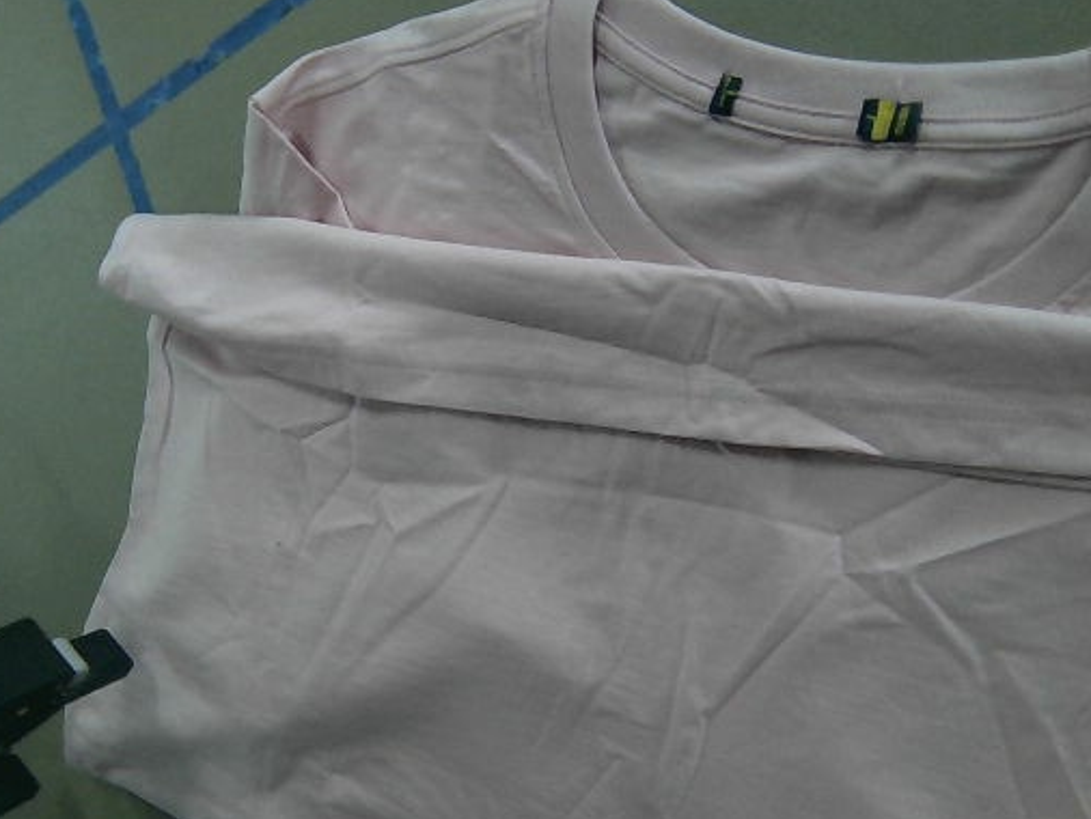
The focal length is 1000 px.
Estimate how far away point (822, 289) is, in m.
0.304
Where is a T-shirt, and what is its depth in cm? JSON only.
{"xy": [663, 567], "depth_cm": 33.3}
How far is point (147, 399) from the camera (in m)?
0.423
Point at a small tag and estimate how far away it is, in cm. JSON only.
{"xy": [889, 123], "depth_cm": 29.3}
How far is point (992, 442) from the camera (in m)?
0.287
